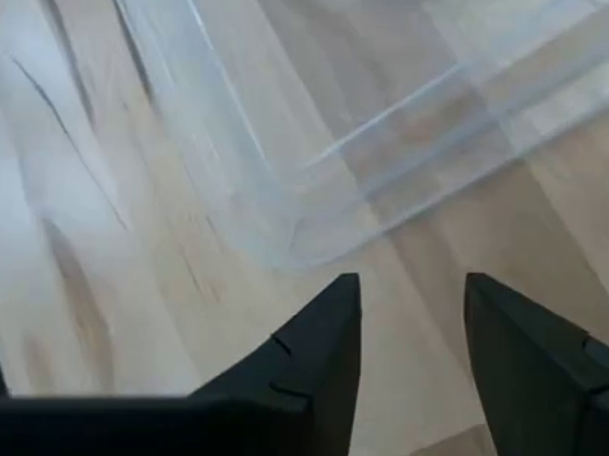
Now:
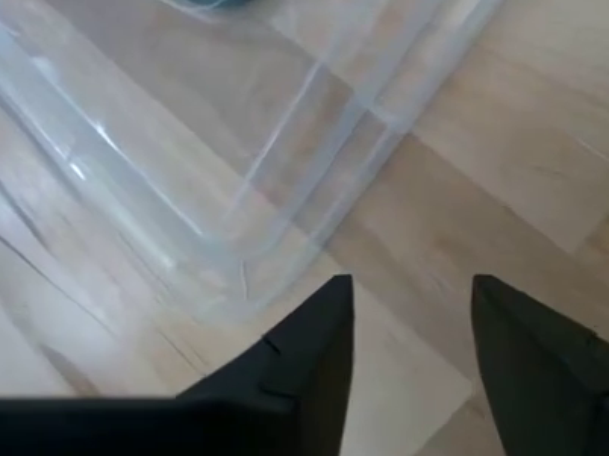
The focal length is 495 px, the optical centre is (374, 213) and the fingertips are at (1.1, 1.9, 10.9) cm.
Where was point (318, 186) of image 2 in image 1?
[406, 176]
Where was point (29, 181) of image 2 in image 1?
[103, 56]
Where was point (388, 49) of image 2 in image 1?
[534, 78]
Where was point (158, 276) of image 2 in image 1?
[201, 194]
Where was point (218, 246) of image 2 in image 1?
[281, 192]
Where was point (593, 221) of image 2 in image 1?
out of view
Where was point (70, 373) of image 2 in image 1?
[65, 258]
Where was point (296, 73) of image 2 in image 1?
[432, 64]
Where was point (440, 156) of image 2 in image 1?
[543, 192]
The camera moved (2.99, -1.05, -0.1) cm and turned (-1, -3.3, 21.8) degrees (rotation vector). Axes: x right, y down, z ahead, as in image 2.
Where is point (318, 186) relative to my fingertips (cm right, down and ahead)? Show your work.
In image 1: (406, 176)
Lens distortion: small
Corrected for the turn = (406, 176) rotated by (1, 3.3, -21.8) degrees = (416, 153)
Shift in x = 416 - 318 = 98 px
Pixels from centre = 416 - 374 = 42 px
Depth = (focal length * move right - pixels from centre * move ahead) / shift = (495 * 2.99 - 42 * (-0.1)) / 98 = (1480.05 - (-4.2)) / 98 = 1484.25 / 98 = 15.1 cm
Right of the camera = (x - centre x) * depth / focal length = (318 - 374) * 15.1 / 495 = -1.7 cm
Down from the camera = (y - centre y) * depth / focal length = (186 - 213) * 15.1 / 495 = -0.8 cm
Offset = (right, down, depth) - fingertips = (-1.7, -0.8, 15.1) - (1.1, 1.9, 10.9) = (-2.8, -2.7, 4.2) cm
Between the fingers? no
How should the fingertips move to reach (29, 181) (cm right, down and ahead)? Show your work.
In image 1: (103, 56)
Lens distortion: small
Corrected for the turn = (103, 56) rotated by (1, 3.3, -21.8) degrees = (99, 156)
Shift in x = 99 - 29 = 70 px
Pixels from centre = 99 - 374 = -275 px
Depth = (focal length * move right - pixels from centre * move ahead) / shift = (495 * 2.99 - (-275) * (-0.1)) / 70 = (1480.05 - 27.5) / 70 = 1452.55 / 70 = 20.8 cm
Right of the camera ≈ -14.7 cm
Down from the camera ≈ -1.4 cm
Offset = (right, down, depth) - fingertips = (-14.7, -1.4, 20.8) - (1.1, 1.9, 10.9) = (-15.8, -3.3, 9.9) cm
Between the fingers? no
